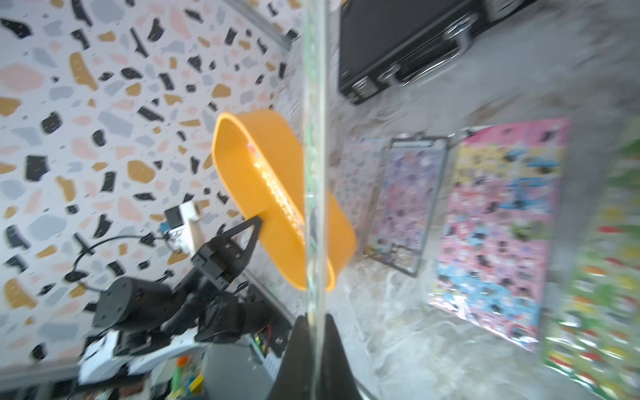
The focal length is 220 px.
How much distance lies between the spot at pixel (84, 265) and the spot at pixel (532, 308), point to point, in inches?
35.3 in
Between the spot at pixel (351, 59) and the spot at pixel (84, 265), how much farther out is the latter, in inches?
6.8 in
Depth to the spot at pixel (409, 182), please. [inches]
13.5 in
